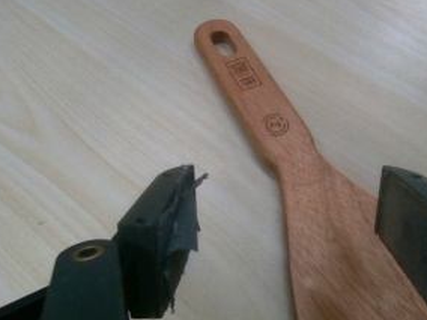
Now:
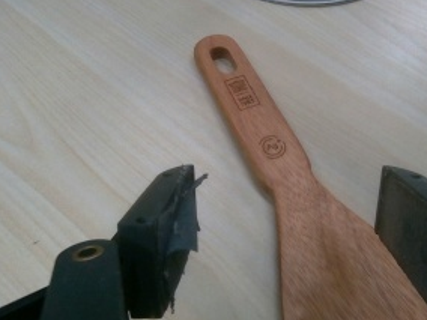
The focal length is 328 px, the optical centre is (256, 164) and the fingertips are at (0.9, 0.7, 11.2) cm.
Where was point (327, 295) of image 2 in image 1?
[335, 266]
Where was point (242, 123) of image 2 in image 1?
[245, 103]
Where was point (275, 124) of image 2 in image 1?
[277, 103]
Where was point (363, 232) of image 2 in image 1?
[368, 204]
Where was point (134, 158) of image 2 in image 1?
[137, 139]
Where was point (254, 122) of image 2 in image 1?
[257, 101]
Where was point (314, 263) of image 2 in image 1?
[322, 235]
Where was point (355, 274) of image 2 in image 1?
[362, 245]
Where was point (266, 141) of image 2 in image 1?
[269, 119]
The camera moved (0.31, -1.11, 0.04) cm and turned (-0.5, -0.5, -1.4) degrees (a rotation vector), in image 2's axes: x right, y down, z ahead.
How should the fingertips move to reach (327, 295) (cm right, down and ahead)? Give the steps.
Same point in image 1: (335, 266)
Lens distortion: small
With the camera's turn undone = (335, 266) rotated by (0.5, 0.5, 1.4) degrees = (335, 265)
Parallax in y = 265 − 295 = -30 px
Pixels from centre = 265 − 164 = 101 px
Depth = (focal length × move down − pixels from centre × move ahead) / parallax = (328 × (-1.11) − 101 × 0.04) / (-30) = (-364.08 − 4.04) / (-30) = -368.12 / (-30) = 12.3 cm
Right of the camera = (x − centre x) × depth / focal length = (327 − 256) × 12.3 / 328 = 2.7 cm
Down from the camera = (y − centre y) × depth / focal length = (295 − 164) × 12.3 / 328 = 4.9 cm
Offset = (right, down, depth) − fingertips = (2.7, 4.9, 12.3) − (0.9, 0.7, 11.2) = (1.8, 4.2, 1.1) cm
Between the fingers? no
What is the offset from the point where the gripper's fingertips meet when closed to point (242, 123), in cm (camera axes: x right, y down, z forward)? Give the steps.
Same point in image 1: (245, 103)
Lens distortion: small
With the camera's turn undone = (245, 103) rotated by (0.5, 0.5, 1.4) degrees = (249, 100)
Parallax in y = 100 − 123 = -23 px
Pixels from centre = 100 − 164 = -64 px
Depth = (focal length × move down − pixels from centre × move ahead) / parallax = (328 × (-1.11) − (-64) × 0.04) / (-23) = (-364.08 − (-2.56)) / (-23) = -361.52 / (-23) = 15.7 cm
Right of the camera = (x − centre x) × depth / focal length = (242 − 256) × 15.7 / 328 = -0.7 cm
Down from the camera = (y − centre y) × depth / focal length = (123 − 164) × 15.7 / 328 = -2.0 cm
Offset = (right, down, depth) − fingertips = (-0.7, -2.0, 15.7) − (0.9, 0.7, 11.2) = (-1.6, -2.7, 4.5) cm
Between the fingers? no
